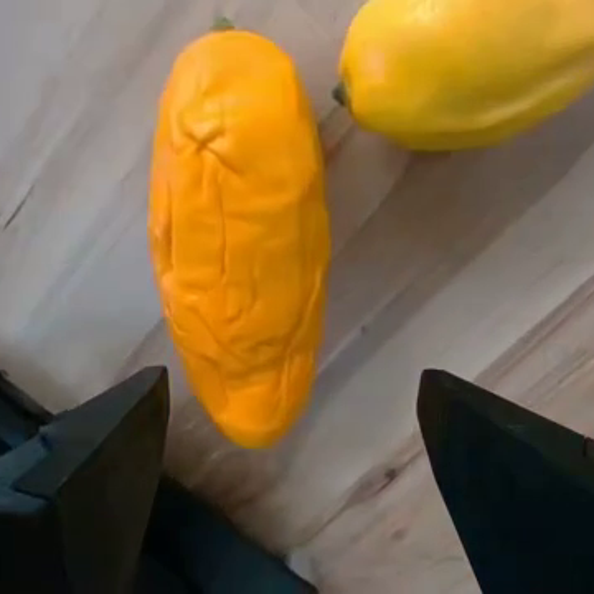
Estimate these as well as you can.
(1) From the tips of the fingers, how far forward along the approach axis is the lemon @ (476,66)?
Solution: 3.1 cm
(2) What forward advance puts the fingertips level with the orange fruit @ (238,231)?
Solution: 3.4 cm
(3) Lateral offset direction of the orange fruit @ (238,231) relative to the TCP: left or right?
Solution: left
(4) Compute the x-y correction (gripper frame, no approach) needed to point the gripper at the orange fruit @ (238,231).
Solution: 1.5 cm left, 2.6 cm up
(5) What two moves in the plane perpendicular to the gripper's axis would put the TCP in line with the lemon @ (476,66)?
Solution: 3.8 cm right, 6.4 cm up
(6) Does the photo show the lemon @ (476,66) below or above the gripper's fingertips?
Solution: above
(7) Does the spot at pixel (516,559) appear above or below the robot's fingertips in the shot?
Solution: below
